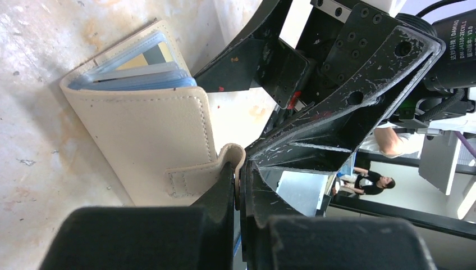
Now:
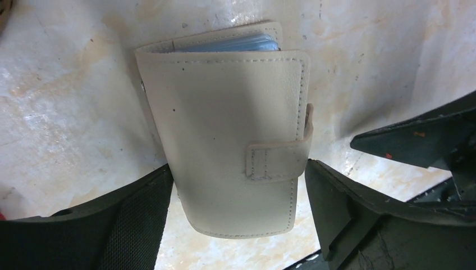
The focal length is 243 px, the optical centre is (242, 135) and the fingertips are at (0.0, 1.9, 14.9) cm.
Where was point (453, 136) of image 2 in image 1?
[253, 55]
